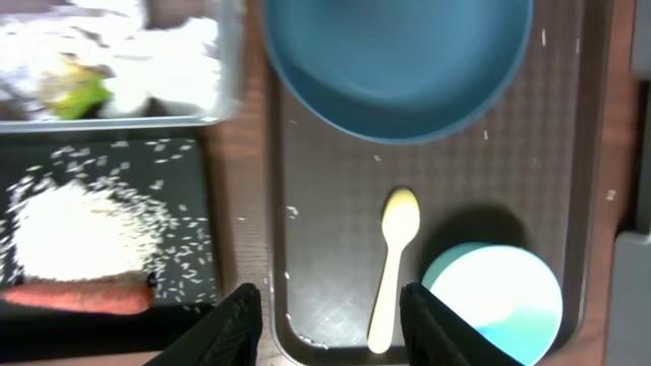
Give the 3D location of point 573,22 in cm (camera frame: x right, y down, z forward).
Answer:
(22.1, -14.5, 29.5)

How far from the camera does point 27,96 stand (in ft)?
0.877

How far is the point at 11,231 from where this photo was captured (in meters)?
0.293

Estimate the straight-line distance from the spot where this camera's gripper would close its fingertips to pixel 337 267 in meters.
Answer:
0.221

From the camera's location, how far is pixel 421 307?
7.7 cm

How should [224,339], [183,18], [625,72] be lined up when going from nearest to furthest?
[224,339] → [183,18] → [625,72]

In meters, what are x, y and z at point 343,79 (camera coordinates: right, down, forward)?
(0.013, -0.091, 0.290)

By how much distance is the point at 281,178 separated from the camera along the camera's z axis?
0.982 ft

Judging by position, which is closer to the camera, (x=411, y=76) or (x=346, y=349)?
(x=411, y=76)

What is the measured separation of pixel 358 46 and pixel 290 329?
0.884 feet

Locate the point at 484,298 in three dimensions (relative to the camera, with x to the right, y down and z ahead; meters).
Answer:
(0.153, 0.112, 0.320)

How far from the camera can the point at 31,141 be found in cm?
28.5

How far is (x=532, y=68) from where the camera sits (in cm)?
29.8

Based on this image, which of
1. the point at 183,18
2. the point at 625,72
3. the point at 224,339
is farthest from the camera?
the point at 625,72

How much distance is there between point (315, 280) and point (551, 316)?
20.6 cm

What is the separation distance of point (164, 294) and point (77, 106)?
17.6 cm

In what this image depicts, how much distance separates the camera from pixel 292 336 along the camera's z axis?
12.50 inches

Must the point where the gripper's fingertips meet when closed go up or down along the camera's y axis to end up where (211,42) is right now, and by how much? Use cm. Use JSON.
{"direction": "up", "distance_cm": 13.8}

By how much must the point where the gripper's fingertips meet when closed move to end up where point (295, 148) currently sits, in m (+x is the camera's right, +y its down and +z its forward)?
(-0.028, -0.065, 0.202)

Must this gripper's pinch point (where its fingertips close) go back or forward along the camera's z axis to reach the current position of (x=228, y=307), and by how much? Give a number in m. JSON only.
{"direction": "back", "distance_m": 0.019}

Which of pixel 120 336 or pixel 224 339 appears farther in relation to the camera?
pixel 120 336

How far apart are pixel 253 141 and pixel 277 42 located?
0.291ft

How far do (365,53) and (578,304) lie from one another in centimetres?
31.0

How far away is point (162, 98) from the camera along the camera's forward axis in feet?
0.897

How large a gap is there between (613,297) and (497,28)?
0.287 meters

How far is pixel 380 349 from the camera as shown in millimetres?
322

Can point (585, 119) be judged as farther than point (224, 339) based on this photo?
Yes
